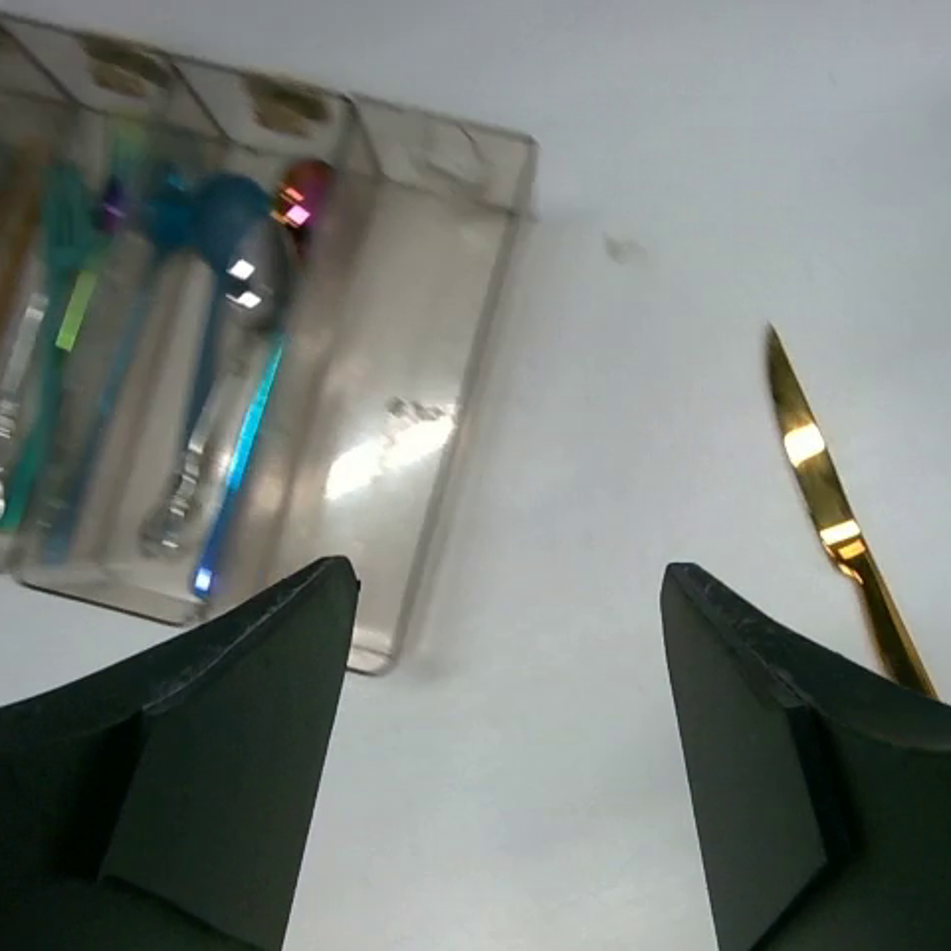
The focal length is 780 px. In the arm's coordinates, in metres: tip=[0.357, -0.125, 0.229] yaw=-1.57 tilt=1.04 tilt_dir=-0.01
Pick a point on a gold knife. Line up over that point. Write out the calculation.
Gold knife: at (825, 516)
Spot straight below the gripper: (516, 596)
Offset right in the image ≈ 0.143 m
Offset up in the image ≈ 0.038 m
Image right, in the arm's axes = (cos(yaw), sin(yaw)) = (cos(-1.57), sin(-1.57)) = (0.001, -1.000)
Image up, in the arm's axes = (-sin(yaw), cos(yaw)) = (1.000, 0.001)
Move = offset right × image right + offset up × image up = 0.143 × (0.001, -1.000) + 0.038 × (1.000, 0.001) = (0.038, -0.143) m
Target = tip + move = (0.357, -0.125) + (0.038, -0.143) = (0.395, -0.268) m
Length of the move = √(0.038² + (-0.143)²) = 0.148 m
Already lined up (within 0.02 m)? 0.148 ≥ 0.02, so no
